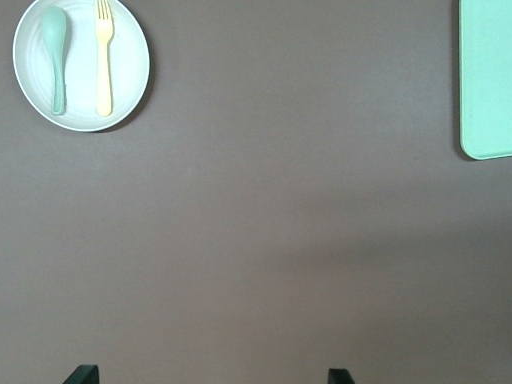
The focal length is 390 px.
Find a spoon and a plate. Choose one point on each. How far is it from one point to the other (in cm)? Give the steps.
Spoon: pixel (53, 19), depth ~ 55.9 cm
Plate: pixel (129, 60), depth ~ 58.6 cm
Gap in the image plane ~ 11.4 cm
Depth gap = 58.6 - 55.9 = 2.7 cm
Distance = sqrt(gap in the image plane**2 + depth gap**2) = sqrt(11.4**2 + 2.7**2) = 11.7 cm
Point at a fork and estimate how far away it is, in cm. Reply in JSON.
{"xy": [102, 40], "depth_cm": 57.7}
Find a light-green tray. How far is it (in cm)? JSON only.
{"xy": [507, 35], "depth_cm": 58.0}
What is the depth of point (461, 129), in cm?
61.3
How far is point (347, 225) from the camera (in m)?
0.643
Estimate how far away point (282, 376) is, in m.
0.695
